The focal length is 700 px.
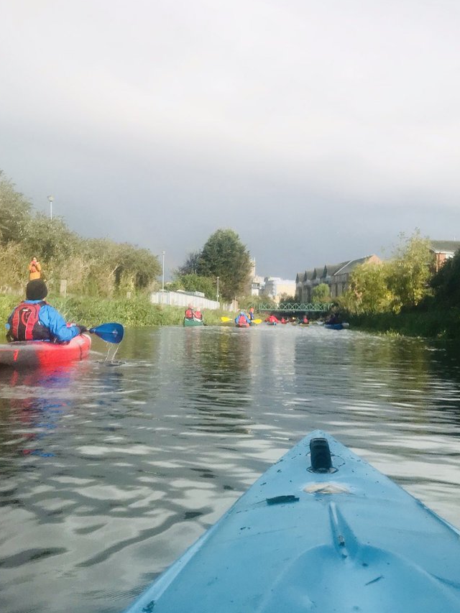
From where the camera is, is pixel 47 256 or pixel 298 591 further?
pixel 47 256

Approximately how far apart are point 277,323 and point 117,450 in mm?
57219

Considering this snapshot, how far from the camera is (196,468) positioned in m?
5.27

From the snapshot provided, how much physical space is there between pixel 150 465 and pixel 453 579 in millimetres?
3430

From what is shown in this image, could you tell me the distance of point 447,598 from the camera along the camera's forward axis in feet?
6.60

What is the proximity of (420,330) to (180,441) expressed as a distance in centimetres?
2632

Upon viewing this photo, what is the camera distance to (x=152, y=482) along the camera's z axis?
484cm

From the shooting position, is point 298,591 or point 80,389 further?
point 80,389

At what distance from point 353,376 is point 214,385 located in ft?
10.1

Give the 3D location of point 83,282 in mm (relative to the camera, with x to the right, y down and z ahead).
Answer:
(-7243, -1171, 34212)

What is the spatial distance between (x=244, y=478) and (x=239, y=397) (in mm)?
4467

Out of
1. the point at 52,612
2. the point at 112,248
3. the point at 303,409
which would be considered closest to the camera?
the point at 52,612

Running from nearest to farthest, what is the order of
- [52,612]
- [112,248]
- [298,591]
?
[298,591]
[52,612]
[112,248]

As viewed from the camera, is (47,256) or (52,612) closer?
(52,612)

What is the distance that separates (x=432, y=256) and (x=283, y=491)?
3843cm

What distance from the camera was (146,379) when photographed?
1112 cm

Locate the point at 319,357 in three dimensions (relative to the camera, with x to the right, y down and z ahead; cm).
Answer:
(222, 127, 1756)

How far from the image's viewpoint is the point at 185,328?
38631 millimetres

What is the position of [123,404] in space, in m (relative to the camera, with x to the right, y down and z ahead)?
(-1.29, 1.18, 8.40)

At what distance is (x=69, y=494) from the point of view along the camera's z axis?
4.52m

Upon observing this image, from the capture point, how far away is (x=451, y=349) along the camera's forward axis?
831 inches

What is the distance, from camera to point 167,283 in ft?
245

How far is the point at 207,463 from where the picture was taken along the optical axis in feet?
17.9
